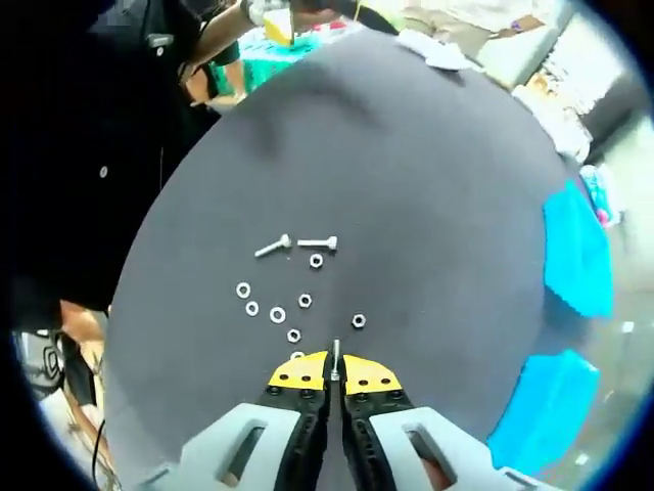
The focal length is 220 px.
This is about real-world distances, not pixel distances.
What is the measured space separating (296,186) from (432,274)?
4.48 inches

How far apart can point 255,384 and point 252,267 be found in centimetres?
7.7

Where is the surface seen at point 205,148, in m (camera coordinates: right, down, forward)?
(-0.121, -0.094, 0.154)

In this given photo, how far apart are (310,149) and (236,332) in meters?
0.144

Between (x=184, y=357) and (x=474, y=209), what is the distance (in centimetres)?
25.5

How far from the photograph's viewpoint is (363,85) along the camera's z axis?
187 mm

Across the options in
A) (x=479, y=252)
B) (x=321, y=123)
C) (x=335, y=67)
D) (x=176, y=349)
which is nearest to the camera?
(x=176, y=349)

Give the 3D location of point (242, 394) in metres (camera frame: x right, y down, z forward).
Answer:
(-0.062, 0.093, 0.109)

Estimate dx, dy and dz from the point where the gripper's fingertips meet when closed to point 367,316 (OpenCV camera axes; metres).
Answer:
(0.007, -0.015, 0.002)

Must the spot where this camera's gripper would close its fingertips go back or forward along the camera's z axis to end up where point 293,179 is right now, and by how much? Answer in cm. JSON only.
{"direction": "forward", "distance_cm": 2.2}

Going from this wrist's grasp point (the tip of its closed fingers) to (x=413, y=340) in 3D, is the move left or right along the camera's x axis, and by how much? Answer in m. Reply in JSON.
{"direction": "right", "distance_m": 0.038}

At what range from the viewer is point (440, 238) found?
146 millimetres

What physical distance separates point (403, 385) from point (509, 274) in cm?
12.8

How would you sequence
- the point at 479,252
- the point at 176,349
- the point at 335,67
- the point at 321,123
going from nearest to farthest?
1. the point at 176,349
2. the point at 479,252
3. the point at 321,123
4. the point at 335,67

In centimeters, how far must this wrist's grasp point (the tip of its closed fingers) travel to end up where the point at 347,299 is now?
2.7

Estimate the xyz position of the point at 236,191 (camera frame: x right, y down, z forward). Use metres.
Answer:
(-0.076, -0.045, 0.145)

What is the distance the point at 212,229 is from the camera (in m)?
0.136

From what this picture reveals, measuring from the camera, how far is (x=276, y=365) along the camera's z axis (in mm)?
117

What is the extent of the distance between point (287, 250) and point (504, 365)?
200 mm

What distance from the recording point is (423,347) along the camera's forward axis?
126 millimetres

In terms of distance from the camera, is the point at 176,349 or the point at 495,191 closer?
the point at 176,349

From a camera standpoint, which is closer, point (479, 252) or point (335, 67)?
point (479, 252)

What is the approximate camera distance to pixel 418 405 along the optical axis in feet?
0.376

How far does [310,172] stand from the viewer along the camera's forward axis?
15.2 cm

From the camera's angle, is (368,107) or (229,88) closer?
(368,107)

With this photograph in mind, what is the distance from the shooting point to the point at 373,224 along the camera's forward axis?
14.5 cm

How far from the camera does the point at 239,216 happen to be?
0.140 m
